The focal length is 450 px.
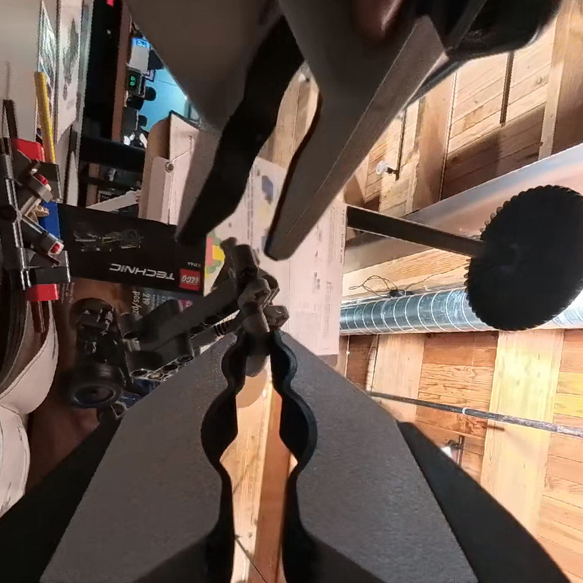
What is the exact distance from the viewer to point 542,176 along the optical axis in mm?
2001

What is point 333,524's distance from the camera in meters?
0.07

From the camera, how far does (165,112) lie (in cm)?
303.0

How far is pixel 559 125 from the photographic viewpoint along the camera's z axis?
3031mm

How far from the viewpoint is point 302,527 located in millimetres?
66

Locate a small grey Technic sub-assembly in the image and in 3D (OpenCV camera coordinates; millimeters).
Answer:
(187, 339), at (-38, 20, 159)

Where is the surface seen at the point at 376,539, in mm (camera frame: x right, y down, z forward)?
(13, 39, 64)

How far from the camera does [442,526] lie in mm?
68

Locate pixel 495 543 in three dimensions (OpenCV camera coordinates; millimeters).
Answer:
(32, 40, 66)

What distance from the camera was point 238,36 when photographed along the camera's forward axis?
0.15 meters

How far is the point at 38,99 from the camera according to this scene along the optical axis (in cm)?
22.0

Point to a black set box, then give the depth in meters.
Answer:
[130, 258], 0.415 meters

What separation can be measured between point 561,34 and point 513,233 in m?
2.32
